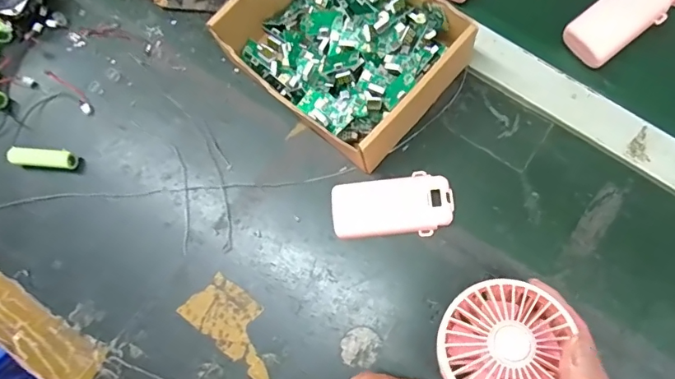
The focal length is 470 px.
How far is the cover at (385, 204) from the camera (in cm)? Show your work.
Edges: (331, 211), (454, 203)
Actual size ≈ 9.9 cm
Size in the image = sqrt((454 - 331)^2 + (211 - 203)^2) = 123 px
Distance from the camera = focal length * actual size / size in the image = 470 * 9.9 / 123 = 37.8 cm
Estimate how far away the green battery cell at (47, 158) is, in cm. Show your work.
Edges: (6, 154), (79, 161)
Actual size ≈ 6.1 cm
Size in the image = sqrt((79 - 6)^2 + (161 - 154)^2) = 73 px
Distance from the camera = focal length * actual size / size in the image = 470 * 6.1 / 73 = 39.3 cm
